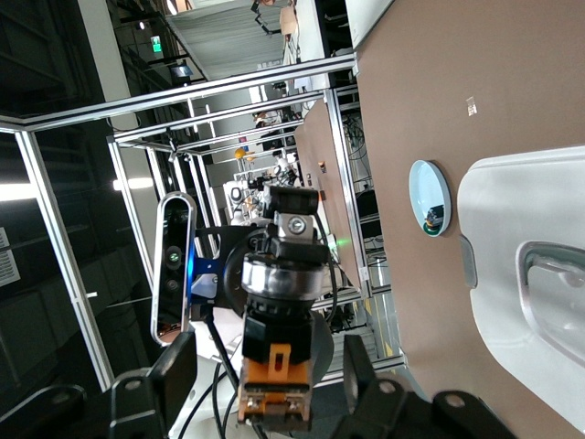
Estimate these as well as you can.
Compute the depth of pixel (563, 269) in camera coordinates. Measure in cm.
About 27.1 centimeters.

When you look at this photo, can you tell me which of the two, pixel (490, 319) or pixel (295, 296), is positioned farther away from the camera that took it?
Pixel (490, 319).

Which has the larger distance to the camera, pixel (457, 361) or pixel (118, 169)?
Pixel (118, 169).

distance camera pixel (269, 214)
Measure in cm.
About 18.6 centimeters.

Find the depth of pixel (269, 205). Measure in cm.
About 18.2 centimeters.

